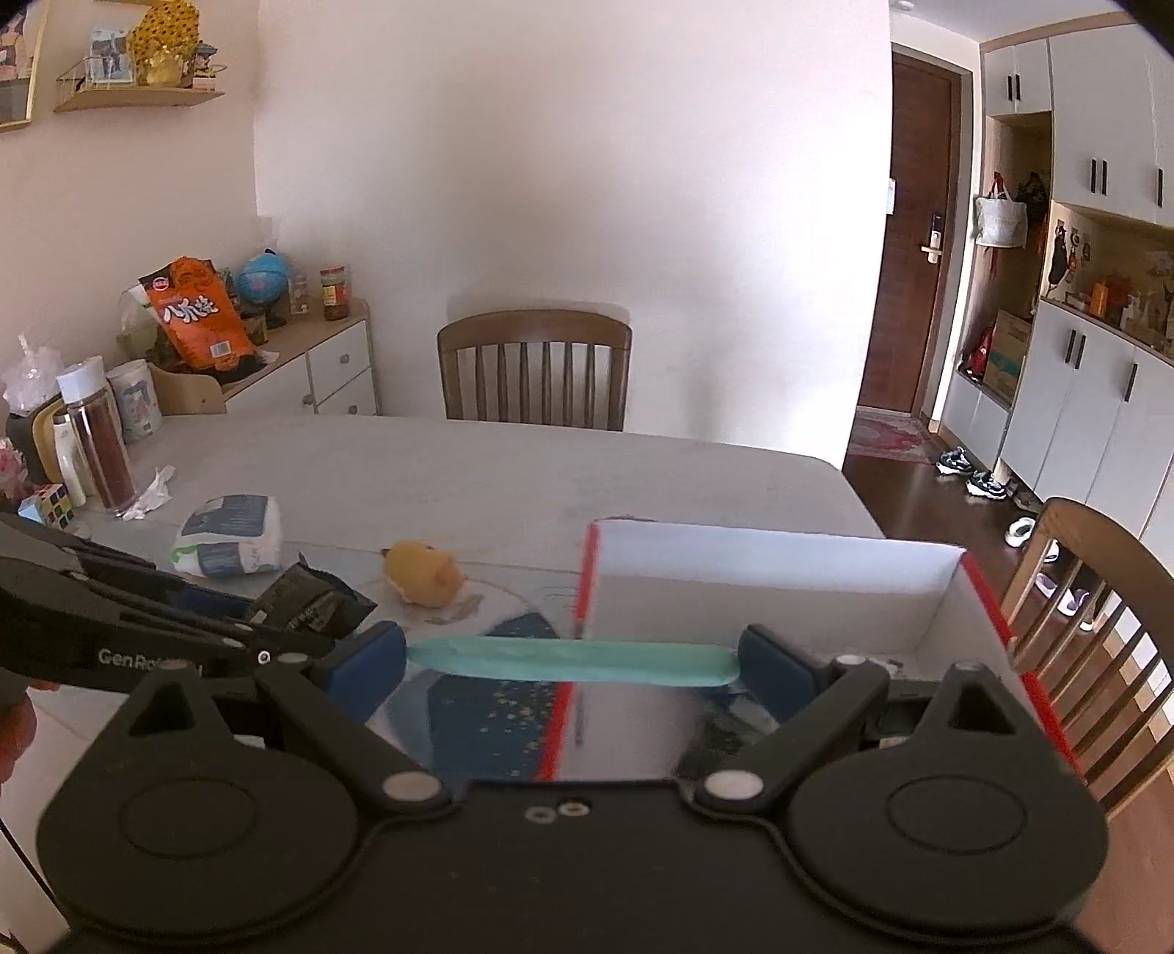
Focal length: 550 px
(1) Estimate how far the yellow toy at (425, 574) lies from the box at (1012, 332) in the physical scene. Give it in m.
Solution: Roughly 2.711 m.
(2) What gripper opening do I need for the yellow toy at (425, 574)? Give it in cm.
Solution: Roughly 4.9 cm.
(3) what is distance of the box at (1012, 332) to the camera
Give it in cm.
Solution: Roughly 184.1 cm.
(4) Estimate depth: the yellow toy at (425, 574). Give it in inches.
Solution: Roughly 16.1 in.
